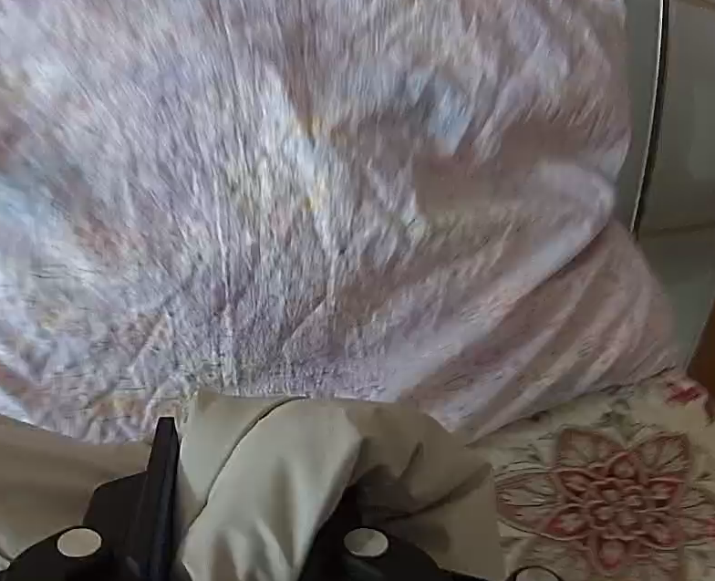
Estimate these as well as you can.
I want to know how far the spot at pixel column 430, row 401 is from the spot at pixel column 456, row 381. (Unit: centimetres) 2.1 cm
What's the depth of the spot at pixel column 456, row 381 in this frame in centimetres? 33.8 cm
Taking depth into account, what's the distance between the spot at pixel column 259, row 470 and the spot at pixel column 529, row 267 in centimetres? 30.0 cm
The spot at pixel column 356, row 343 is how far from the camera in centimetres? 32.6 cm
